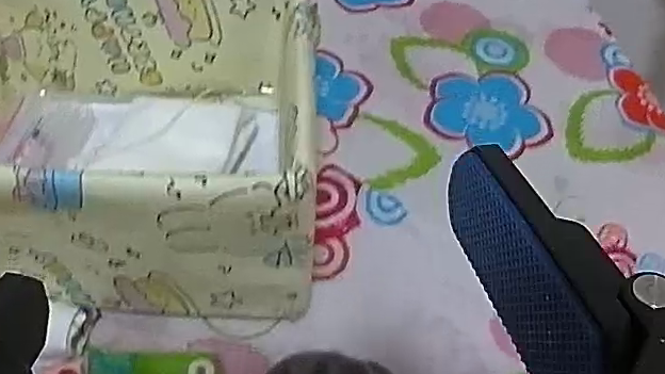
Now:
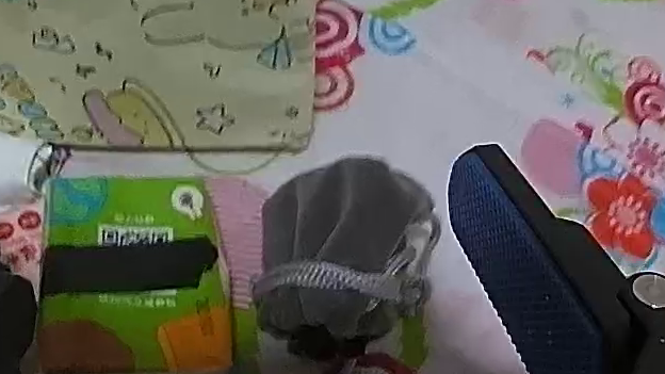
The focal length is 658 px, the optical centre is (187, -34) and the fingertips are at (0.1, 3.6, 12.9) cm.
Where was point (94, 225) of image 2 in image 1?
out of view
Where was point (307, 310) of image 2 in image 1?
out of view
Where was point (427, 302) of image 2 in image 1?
out of view
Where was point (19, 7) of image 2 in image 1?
[60, 217]
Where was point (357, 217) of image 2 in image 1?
out of view
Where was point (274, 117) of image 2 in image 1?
[277, 299]
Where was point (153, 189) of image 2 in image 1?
[173, 363]
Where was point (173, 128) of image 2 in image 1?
[190, 303]
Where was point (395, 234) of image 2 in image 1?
out of view
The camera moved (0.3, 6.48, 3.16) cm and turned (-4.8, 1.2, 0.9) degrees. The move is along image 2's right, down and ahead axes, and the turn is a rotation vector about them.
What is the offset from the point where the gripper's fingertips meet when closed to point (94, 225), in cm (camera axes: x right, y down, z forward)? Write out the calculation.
In image 1: out of view, so can't triangulate
Depth by eye: about 19.6 cm
Right of the camera: about -2.9 cm
Down from the camera: about 8.2 cm
From the fingertips = (right, down, depth) - fingertips = (-2.9, 8.2, 19.6) - (0.1, 3.6, 12.9) = (-3.0, 4.6, 6.7) cm
If I closed now, would that point be between the fingertips? no
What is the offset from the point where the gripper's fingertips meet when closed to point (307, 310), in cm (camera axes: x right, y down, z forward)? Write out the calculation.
In image 1: out of view, so can't triangulate
Depth by eye: about 15.9 cm
Right of the camera: about 3.3 cm
Down from the camera: about 9.3 cm
From the fingertips = (right, down, depth) - fingertips = (3.3, 9.3, 15.9) - (0.1, 3.6, 12.9) = (3.2, 5.7, 3.0) cm
If I closed now, would that point be between the fingertips? no
